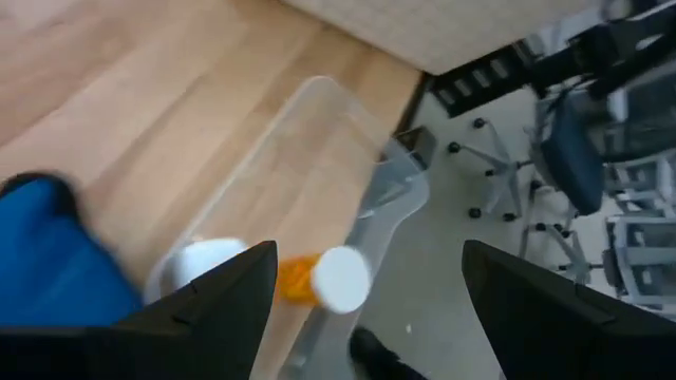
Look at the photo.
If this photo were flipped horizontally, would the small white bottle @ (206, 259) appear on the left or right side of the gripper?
right
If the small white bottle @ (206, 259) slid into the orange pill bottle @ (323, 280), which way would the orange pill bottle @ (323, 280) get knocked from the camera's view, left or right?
right
